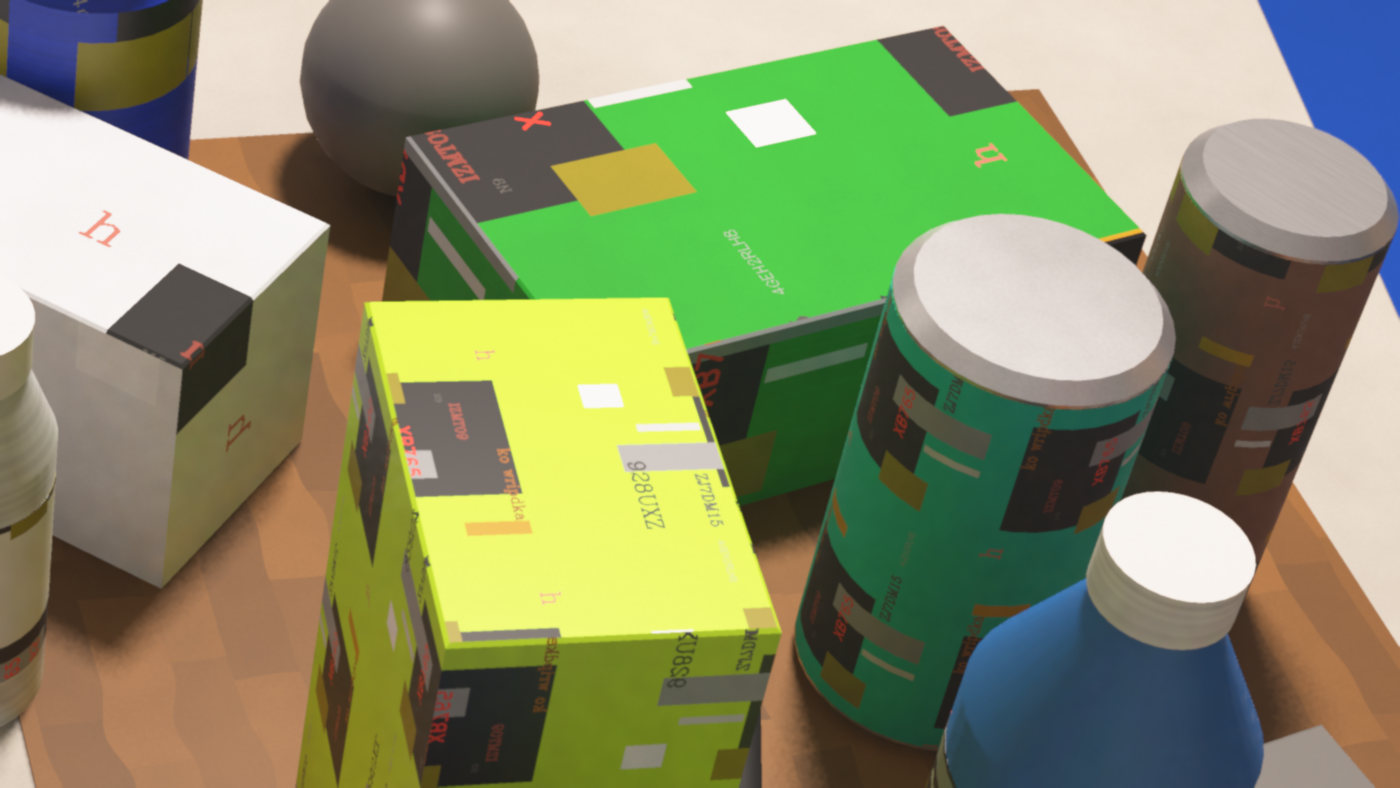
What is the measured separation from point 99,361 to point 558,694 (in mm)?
200

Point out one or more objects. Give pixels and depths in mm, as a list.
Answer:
- ball [410, 76]: 859 mm

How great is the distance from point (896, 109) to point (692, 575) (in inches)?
11.90

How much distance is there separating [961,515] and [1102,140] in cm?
29.3

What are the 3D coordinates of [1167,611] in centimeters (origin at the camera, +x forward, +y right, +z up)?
(60.4, 8.8, -4.1)

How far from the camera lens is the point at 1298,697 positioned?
2.685ft

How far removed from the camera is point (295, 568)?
2.589 feet

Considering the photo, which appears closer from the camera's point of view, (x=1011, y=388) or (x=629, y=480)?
(x=629, y=480)

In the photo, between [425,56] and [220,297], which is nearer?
[220,297]

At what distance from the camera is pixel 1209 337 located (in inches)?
29.90

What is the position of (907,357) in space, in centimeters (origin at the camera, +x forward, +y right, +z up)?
(71.5, 4.6, 0.8)

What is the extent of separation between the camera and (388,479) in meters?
0.619

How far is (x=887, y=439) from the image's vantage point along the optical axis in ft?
2.395

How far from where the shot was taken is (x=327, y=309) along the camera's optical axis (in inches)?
34.02

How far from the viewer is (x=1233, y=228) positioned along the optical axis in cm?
74.1

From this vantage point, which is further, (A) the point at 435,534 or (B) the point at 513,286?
(B) the point at 513,286

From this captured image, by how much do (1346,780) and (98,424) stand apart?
30.2cm

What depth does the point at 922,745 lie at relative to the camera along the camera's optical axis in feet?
2.541
